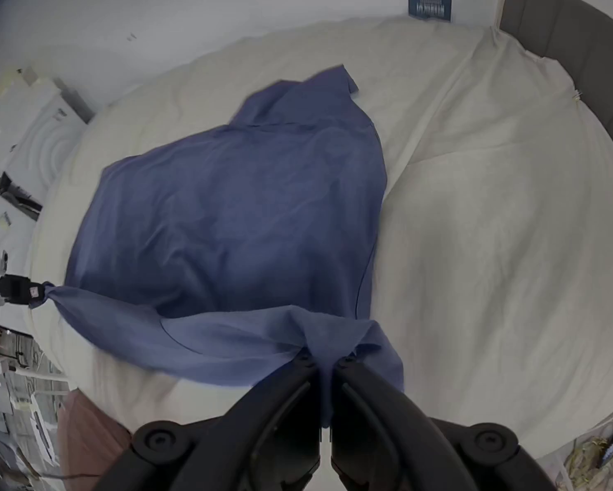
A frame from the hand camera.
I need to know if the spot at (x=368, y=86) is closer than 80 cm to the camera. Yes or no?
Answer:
Yes.
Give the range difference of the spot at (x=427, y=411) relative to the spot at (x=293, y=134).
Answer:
Approx. -14 cm.
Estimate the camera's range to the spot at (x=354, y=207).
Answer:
Approx. 24 cm.
